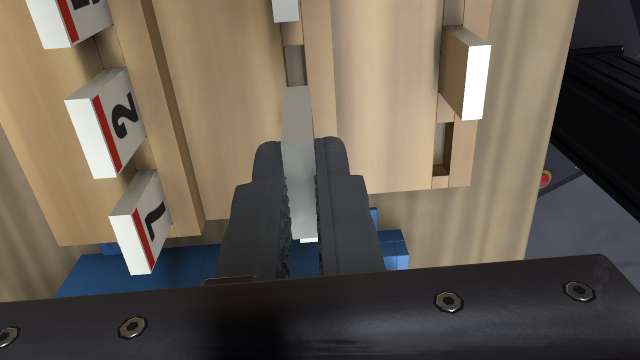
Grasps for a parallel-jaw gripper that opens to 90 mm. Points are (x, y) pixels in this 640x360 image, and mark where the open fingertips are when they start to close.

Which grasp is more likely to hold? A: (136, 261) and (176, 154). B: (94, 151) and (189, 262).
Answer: A

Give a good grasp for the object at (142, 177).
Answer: [[86, 167], [203, 247]]

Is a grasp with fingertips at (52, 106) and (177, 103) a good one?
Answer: Yes

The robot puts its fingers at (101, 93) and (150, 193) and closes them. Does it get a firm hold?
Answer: No

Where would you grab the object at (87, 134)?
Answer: [[66, 117], [169, 111]]

